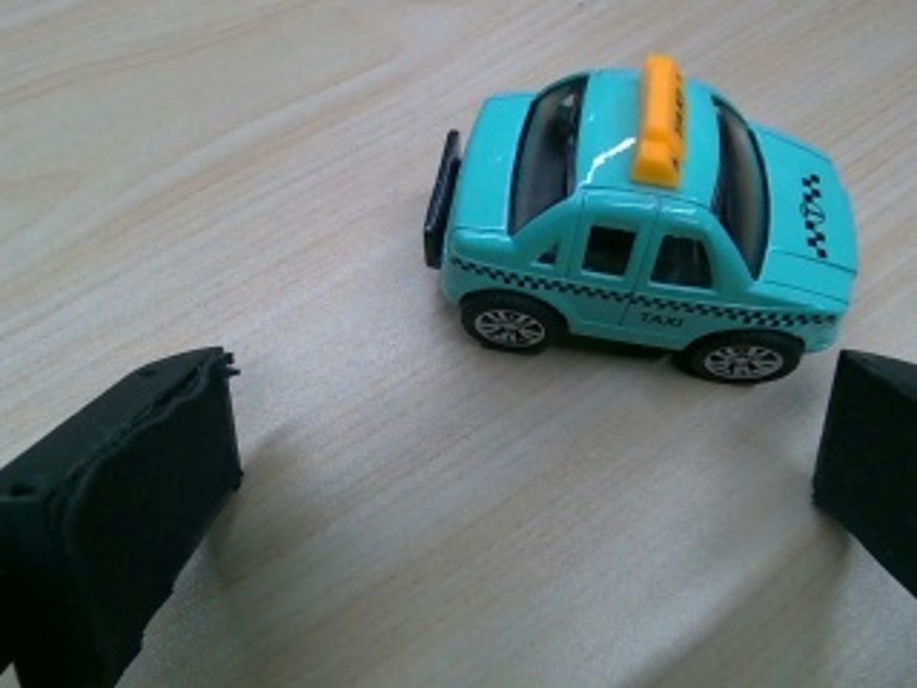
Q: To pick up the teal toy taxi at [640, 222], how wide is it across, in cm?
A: I'd say 4.2 centimeters.
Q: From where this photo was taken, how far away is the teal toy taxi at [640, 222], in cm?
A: Somewhere near 8.6 centimeters.
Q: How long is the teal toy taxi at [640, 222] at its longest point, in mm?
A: Roughly 67 millimeters.
